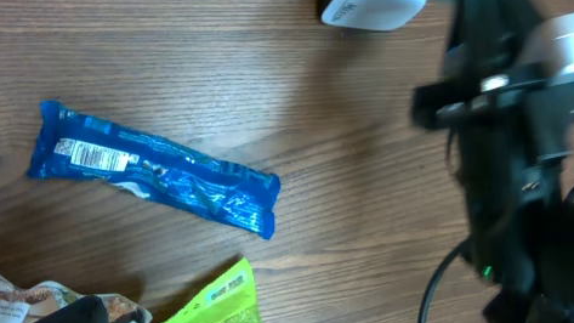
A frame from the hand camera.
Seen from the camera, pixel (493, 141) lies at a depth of twenty-two centimetres.
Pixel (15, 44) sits thirty-one centimetres from the camera.
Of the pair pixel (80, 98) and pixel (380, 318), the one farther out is pixel (380, 318).
